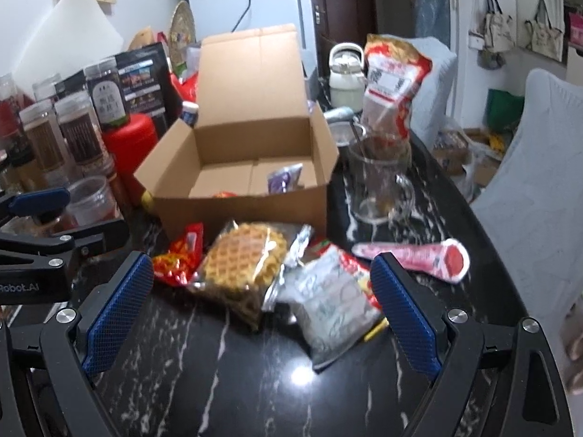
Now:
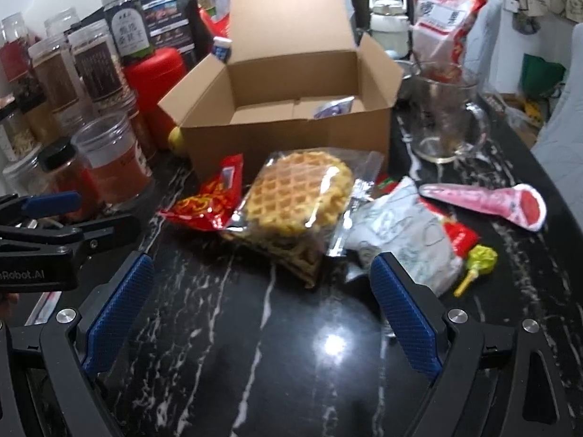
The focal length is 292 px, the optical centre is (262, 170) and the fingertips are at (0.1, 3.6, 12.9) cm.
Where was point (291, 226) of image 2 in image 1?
[236, 287]
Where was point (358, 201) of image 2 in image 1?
[288, 268]
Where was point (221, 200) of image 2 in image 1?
[186, 259]
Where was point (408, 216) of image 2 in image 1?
[327, 279]
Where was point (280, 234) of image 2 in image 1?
[229, 291]
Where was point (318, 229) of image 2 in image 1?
[257, 289]
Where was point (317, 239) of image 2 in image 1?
[256, 296]
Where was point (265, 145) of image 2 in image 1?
[223, 212]
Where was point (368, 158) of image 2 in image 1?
[300, 232]
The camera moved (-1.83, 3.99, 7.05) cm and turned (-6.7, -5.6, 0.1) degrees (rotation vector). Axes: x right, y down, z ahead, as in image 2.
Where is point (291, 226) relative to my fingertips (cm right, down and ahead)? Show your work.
Same point in image 1: (236, 287)
Lens distortion: too large to triangulate
Estimated depth ≈ 20.7 cm
Right of the camera = (x - centre x) * depth / focal length = (291 - 262) * 20.7 / 292 = 2.1 cm
Down from the camera = (y - centre y) * depth / focal length = (226 - 170) * 20.7 / 292 = 4.0 cm
From the fingertips = (right, down, depth) - fingertips = (2.1, 4.0, 20.7) - (0.1, 3.6, 12.9) = (2.0, 0.4, 7.8) cm
If I closed now, would that point be between the fingertips? no
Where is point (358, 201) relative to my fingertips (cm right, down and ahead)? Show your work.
Same point in image 1: (288, 268)
Lens distortion: small
Corrected for the turn = (288, 268) rotated by (6.7, 5.6, -0.1) degrees = (316, 232)
Disparity in x = 316 - 358 = -42 px
Pixels from centre = 316 - 262 = 54 px
Depth = (focal length * move right - pixels from centre * move ahead) / disparity = (292 * (-1.83) - 54 * 7.05) / (-42) = (-534.36 - 380.7) / (-42) = -915.06 / (-42) = 21.8 cm
Right of the camera ≈ 7.5 cm
Down from the camera ≈ 2.4 cm
From the fingertips = (right, down, depth) - fingertips = (7.5, 2.4, 21.8) - (0.1, 3.6, 12.9) = (7.4, -1.2, 8.9) cm
If I closed now, would that point be between the fingertips? no
